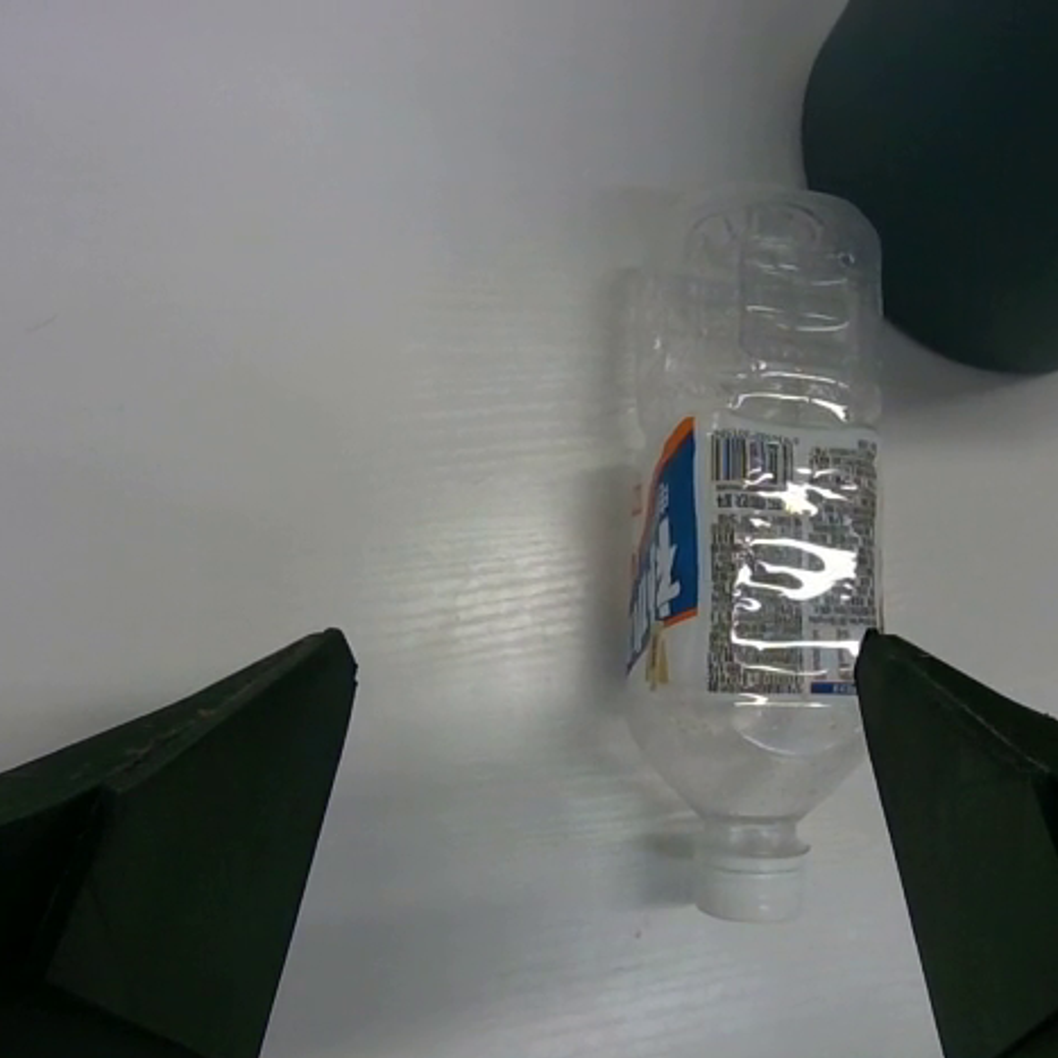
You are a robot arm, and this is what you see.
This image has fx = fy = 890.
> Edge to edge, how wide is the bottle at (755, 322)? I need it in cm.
approx. 6.5 cm
